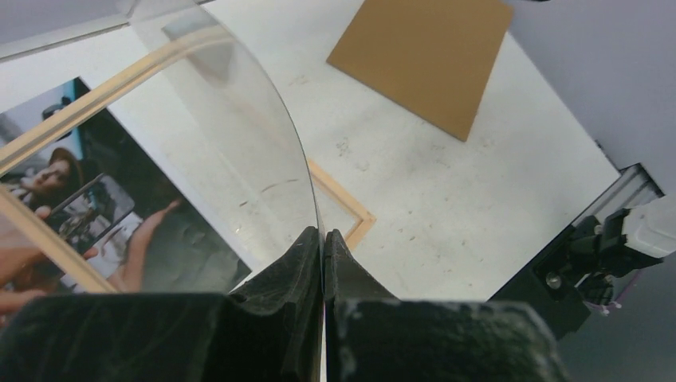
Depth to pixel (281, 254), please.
51.6 centimetres
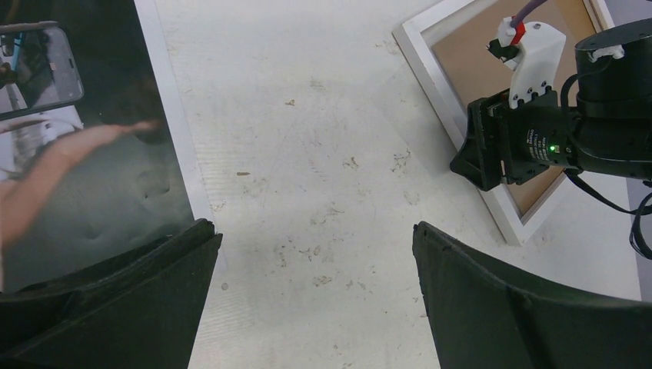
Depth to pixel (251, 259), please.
33.0 centimetres
